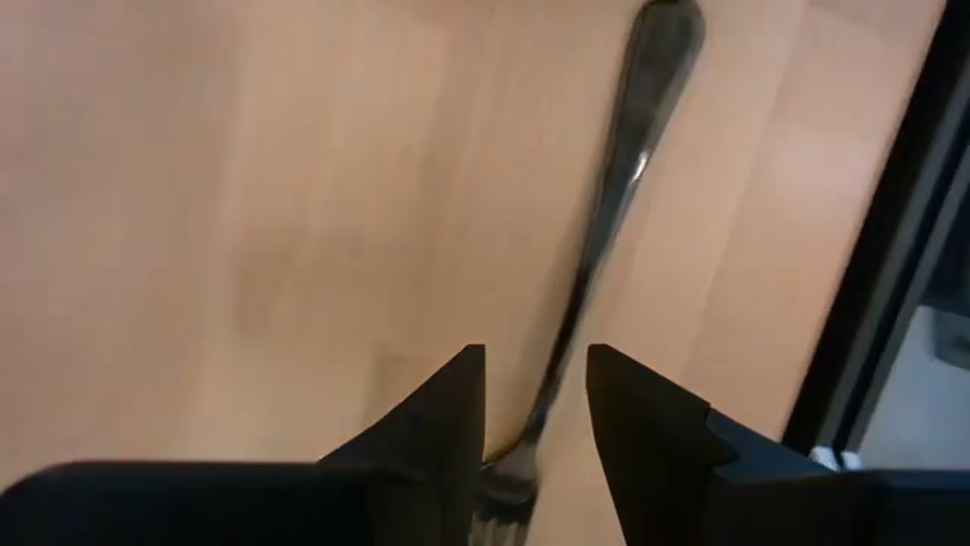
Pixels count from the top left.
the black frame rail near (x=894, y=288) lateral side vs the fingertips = Right.
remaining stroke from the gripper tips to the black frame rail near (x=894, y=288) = 0.066 m.
